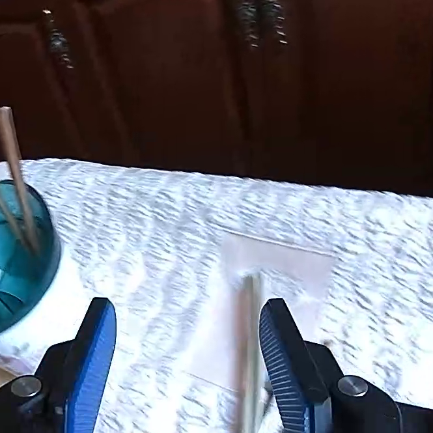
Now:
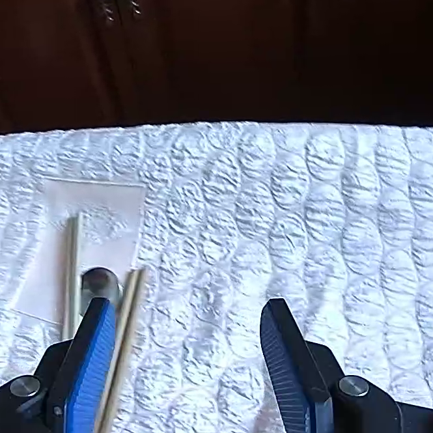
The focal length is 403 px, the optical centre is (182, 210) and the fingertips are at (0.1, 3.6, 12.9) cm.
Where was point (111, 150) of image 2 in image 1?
[300, 211]
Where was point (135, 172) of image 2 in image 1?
[325, 239]
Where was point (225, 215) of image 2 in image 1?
[410, 295]
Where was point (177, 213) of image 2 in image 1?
[364, 287]
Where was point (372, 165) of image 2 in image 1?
out of view
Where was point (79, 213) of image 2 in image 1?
[259, 274]
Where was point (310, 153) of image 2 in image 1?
out of view
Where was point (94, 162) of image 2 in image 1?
[281, 222]
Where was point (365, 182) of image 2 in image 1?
out of view
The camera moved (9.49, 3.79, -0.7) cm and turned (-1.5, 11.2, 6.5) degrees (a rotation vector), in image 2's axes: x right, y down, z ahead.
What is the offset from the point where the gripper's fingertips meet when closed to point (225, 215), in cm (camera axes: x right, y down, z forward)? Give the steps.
Match in image 1: (410, 295)
Lens distortion: too large to triangulate
Estimated depth ≈ 31.4 cm
Right of the camera = (x - centre x) × depth / focal length = (225 - 182) × 31.4 / 403 = 3.4 cm
Down from the camera = (y - centre y) × depth / focal length = (215 - 210) × 31.4 / 403 = 0.4 cm
From the fingertips = (right, down, depth) - fingertips = (3.4, 0.4, 31.4) - (0.1, 3.6, 12.9) = (3.3, -3.2, 18.5) cm
Would the fingertips close on that exact spot? no
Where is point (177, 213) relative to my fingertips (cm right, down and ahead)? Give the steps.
Match in image 1: (364, 287)
Lens distortion: too large to triangulate
Estimated depth ≈ 32.3 cm
Right of the camera = (x - centre x) × depth / focal length = (177 - 182) × 32.3 / 403 = -0.4 cm
Down from the camera = (y - centre y) × depth / focal length = (213 - 210) × 32.3 / 403 = 0.2 cm
From the fingertips = (right, down, depth) - fingertips = (-0.4, 0.2, 32.3) - (0.1, 3.6, 12.9) = (-0.5, -3.4, 19.4) cm
Would the fingertips close on that exact spot? no
